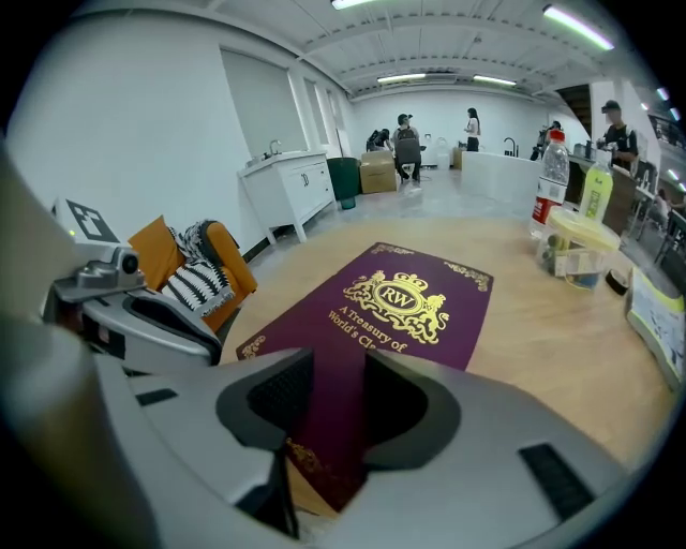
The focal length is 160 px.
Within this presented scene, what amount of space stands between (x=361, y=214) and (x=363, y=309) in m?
1.821

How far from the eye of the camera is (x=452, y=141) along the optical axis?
3.449m

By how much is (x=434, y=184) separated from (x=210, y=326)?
3.445m

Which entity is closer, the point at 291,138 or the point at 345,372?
the point at 345,372

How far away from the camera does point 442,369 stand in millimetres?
64

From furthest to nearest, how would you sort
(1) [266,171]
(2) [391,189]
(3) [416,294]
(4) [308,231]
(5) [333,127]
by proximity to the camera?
(5) [333,127] → (2) [391,189] → (4) [308,231] → (1) [266,171] → (3) [416,294]

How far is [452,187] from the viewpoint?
7.226ft

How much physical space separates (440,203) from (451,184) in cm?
121.1

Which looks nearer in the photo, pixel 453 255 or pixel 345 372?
pixel 345 372

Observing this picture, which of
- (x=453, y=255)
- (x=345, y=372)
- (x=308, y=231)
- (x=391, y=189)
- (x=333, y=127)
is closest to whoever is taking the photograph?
(x=345, y=372)

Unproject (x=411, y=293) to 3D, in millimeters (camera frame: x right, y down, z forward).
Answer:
(60, 20, 130)

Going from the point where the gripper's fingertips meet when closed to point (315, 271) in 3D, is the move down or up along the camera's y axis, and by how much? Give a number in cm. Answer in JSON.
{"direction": "up", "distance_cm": 5.0}

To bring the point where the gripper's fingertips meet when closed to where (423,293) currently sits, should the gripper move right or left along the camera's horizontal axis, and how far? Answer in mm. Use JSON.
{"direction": "right", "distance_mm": 77}

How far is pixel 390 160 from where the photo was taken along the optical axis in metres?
2.301

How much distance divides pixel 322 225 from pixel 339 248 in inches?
60.69

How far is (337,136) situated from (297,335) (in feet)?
15.209

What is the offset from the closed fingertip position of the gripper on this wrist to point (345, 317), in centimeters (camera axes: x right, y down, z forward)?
(1.1, -1.4, 2.2)

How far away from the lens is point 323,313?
0.445ft

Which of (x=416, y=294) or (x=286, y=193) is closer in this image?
(x=416, y=294)

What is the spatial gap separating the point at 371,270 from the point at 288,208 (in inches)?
56.05

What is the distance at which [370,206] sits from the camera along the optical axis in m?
2.005

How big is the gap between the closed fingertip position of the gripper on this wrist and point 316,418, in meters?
0.051

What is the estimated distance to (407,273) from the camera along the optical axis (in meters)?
0.143

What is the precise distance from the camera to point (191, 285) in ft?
1.865

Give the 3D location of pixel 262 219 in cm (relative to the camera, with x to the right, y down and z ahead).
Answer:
(-80.9, -52.7, 153.3)

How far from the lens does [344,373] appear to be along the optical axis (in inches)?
4.04

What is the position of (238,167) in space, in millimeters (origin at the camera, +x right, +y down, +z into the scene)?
(-979, -986, 1246)
